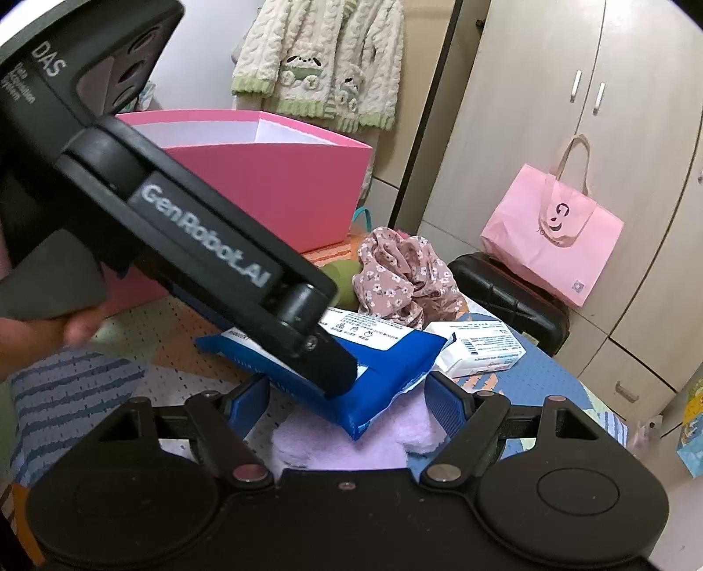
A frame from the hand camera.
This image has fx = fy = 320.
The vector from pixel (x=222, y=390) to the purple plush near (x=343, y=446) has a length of 7.6 centimeters.
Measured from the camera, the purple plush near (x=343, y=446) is 14.1 centimeters away.
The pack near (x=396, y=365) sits 13.5 centimeters from the camera.
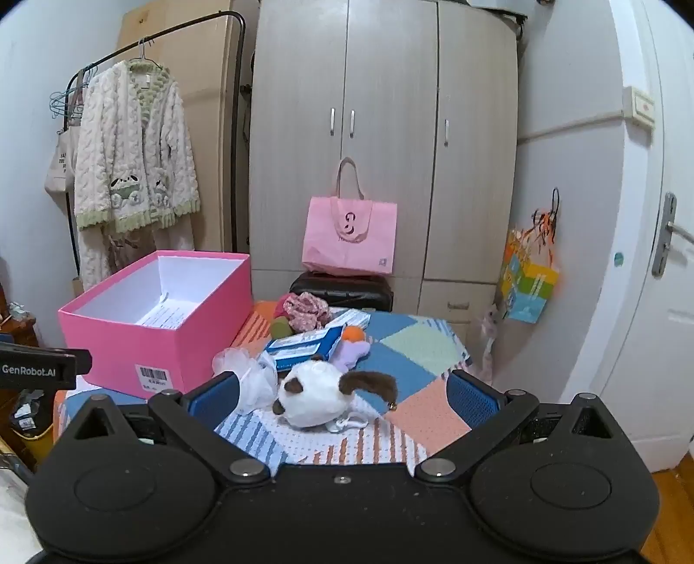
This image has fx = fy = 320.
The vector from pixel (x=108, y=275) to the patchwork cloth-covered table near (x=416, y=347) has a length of 105.0 centimeters.
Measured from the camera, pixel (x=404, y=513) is 4.6 centimeters away.
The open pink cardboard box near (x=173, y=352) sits 30.6 centimeters from the camera.
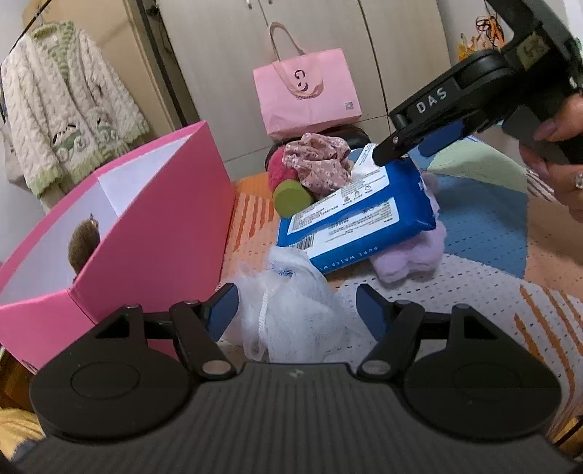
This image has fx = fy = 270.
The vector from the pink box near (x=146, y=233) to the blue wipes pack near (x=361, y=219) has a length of 13.1 centimeters.
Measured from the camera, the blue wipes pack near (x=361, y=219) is 17.2 centimeters away.
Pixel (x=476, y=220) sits 19.6 centimeters from the camera.
